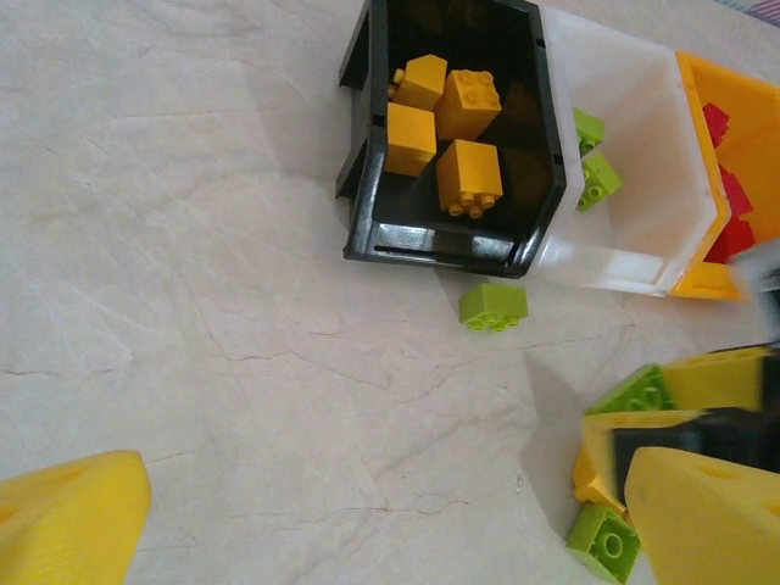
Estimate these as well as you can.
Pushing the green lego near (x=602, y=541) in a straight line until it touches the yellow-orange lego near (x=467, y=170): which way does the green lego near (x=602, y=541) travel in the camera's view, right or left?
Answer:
Left
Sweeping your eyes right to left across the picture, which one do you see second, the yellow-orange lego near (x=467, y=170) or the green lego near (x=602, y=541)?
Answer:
The yellow-orange lego
